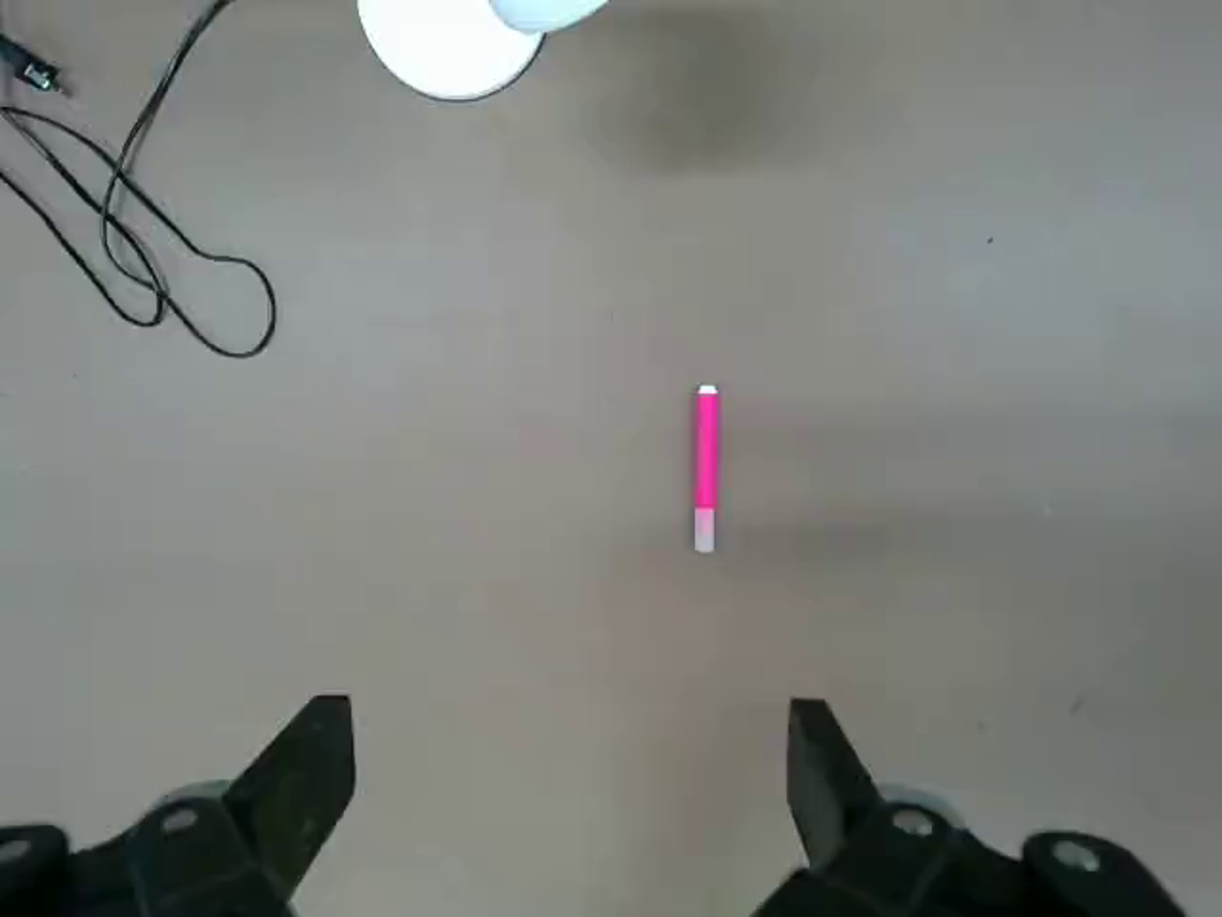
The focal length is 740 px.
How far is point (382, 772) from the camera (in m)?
0.64
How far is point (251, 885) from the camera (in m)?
0.08
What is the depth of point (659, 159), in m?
0.56
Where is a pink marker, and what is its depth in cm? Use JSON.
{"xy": [705, 470], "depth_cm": 58.7}
